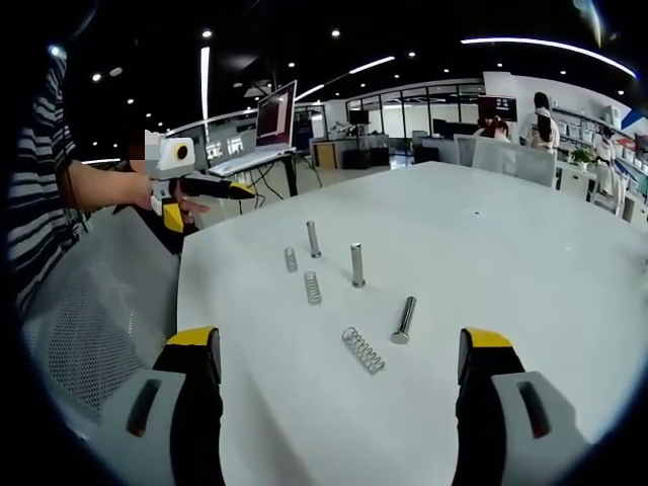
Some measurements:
Work out how far the spot at pixel (368, 138) is from the camera's viewpoint. In meters, please. Reply in plain English.
The picture puts the spot at pixel (368, 138) at a depth of 4.67 metres.
How far away does the spot at pixel (294, 348) sit from the point where this was shot? In meters, please. Reply in plain English.
The scene depth at the spot at pixel (294, 348) is 0.19 metres.
Give me the depth of the spot at pixel (318, 232). In meters, please. Reply in plain English.
The distance between the lens and the spot at pixel (318, 232) is 0.43 metres.
